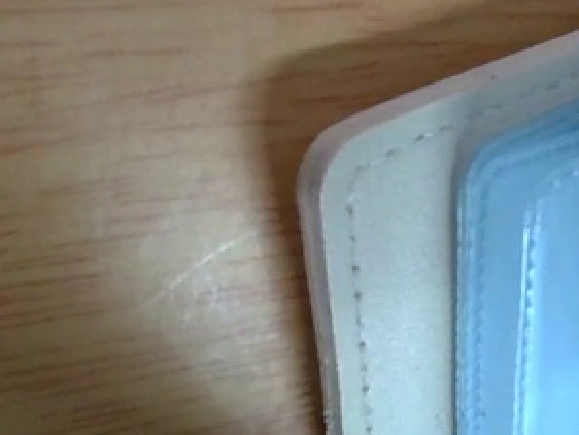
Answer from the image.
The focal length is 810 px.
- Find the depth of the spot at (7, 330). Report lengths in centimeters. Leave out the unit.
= 6.4
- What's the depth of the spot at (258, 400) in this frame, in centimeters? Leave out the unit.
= 8.0
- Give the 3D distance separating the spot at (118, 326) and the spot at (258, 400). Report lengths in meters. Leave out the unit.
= 0.018
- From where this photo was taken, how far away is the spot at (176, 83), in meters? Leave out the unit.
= 0.063
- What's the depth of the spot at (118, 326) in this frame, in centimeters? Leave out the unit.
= 6.9
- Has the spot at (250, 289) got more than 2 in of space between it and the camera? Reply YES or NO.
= YES
